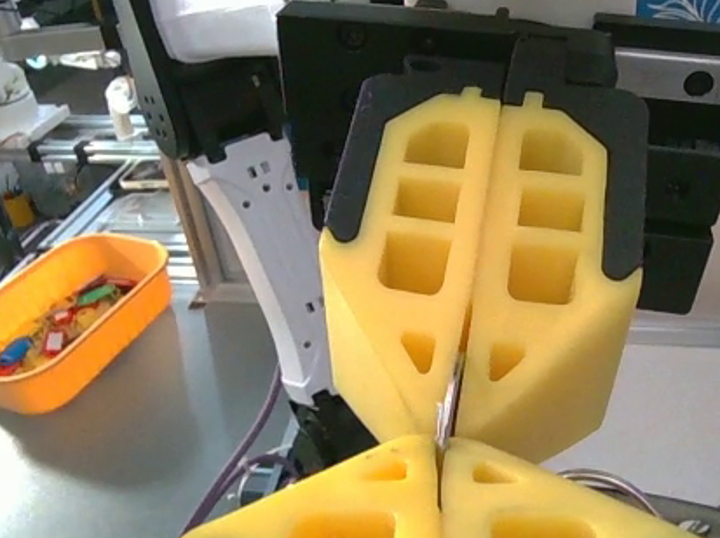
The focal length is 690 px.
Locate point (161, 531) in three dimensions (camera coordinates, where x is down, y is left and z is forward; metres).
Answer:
(0.224, 0.167, 0.618)

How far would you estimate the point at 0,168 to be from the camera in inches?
104.55

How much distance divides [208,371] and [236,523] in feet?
2.362

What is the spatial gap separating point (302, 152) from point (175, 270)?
80.9 cm

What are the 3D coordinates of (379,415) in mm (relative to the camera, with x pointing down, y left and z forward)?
(22, -3, 107)

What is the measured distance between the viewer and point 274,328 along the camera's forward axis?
51.9 centimetres

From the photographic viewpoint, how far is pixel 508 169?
11.2 centimetres

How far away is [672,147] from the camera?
0.144 m

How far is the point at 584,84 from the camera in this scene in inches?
4.79

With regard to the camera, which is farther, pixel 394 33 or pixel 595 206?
pixel 394 33

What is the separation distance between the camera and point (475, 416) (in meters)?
0.093

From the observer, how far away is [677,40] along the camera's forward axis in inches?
5.35

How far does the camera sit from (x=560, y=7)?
14.3 cm

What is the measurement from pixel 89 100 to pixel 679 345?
1.193 metres

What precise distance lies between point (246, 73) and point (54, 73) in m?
1.072

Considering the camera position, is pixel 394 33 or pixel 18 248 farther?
pixel 18 248

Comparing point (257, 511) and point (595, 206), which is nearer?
point (257, 511)

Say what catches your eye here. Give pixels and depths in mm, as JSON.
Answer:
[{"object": "orange tray", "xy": [46, 322], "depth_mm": 857}]
